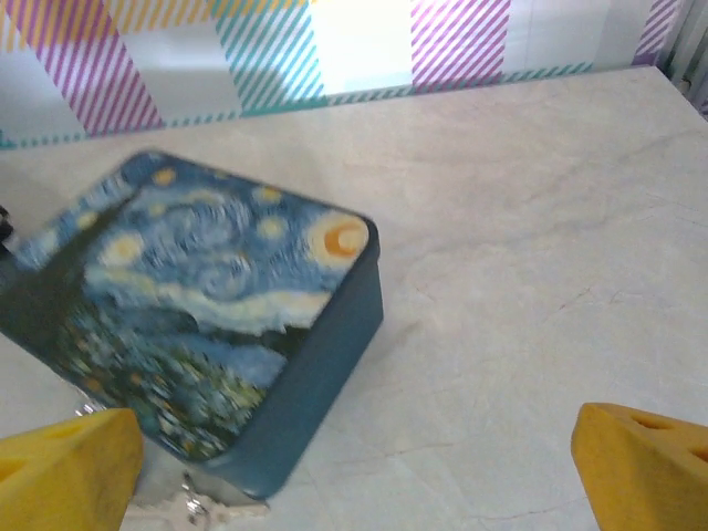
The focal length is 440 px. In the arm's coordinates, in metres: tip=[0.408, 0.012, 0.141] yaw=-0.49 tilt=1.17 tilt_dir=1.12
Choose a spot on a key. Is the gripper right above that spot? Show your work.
Key: at (195, 506)
Going straight down, the gripper lands: below the image
Offset right in the image ~ -0.093 m
Offset up in the image ~ 0.014 m
Image right, in the arm's axes = (cos(yaw), sin(yaw)) = (cos(-0.49), sin(-0.49)) = (0.882, -0.471)
Image up, in the arm's axes = (-sin(yaw), cos(yaw)) = (0.471, 0.882)
Move = offset right * image right + offset up * image up = -0.093 * (0.882, -0.471) + 0.014 * (0.471, 0.882) = (-0.075, 0.056) m
New position = tip + move = (0.408, 0.012) + (-0.075, 0.056) = (0.333, 0.068) m
Length of the move = sqrt((-0.075)**2 + 0.056**2) = 0.094 m
Lined up (within 0.02 m)? 0.094 >= 0.02, so no
